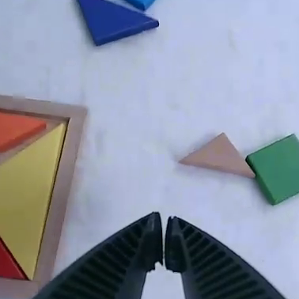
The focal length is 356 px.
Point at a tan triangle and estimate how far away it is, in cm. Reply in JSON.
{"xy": [218, 155], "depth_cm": 22.3}
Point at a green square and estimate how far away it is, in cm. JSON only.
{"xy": [284, 169], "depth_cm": 22.2}
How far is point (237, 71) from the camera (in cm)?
24.2
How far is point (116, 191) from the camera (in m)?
0.222
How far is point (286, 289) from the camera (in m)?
0.215
